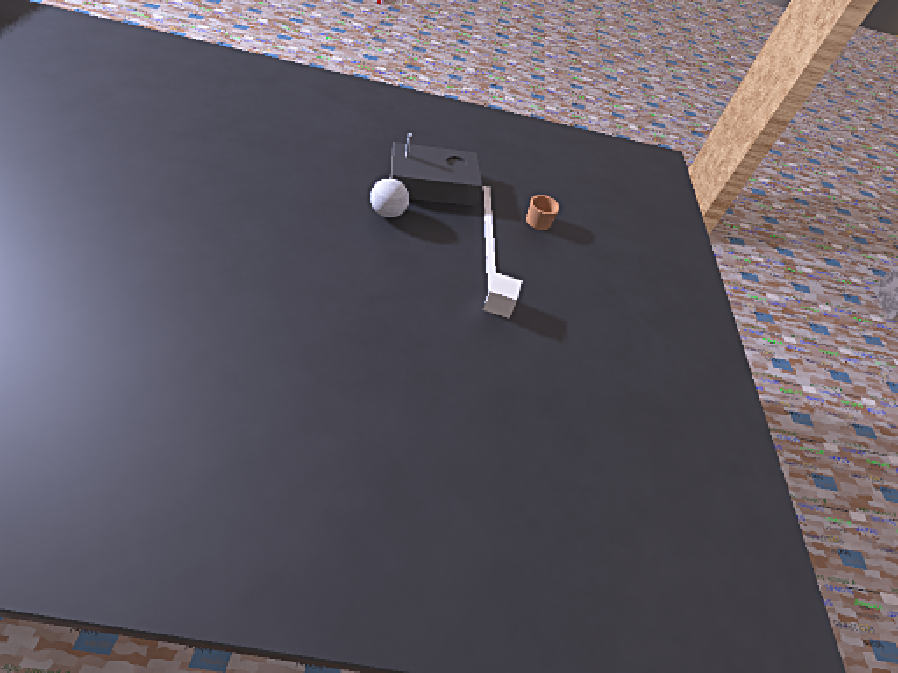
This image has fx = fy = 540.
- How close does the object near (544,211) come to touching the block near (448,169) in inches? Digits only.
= 3
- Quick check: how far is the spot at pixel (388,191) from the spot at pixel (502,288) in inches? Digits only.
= 9
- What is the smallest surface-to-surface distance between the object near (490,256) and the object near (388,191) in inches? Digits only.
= 5
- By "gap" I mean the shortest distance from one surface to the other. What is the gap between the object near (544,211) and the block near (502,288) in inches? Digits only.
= 7
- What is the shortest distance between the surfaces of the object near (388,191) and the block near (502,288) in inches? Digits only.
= 7
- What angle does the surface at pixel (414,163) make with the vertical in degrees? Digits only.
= 88
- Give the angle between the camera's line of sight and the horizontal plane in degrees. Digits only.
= 50
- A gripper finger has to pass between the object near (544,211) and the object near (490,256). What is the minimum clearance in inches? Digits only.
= 2
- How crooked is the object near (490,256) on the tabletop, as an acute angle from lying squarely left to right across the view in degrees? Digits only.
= 89
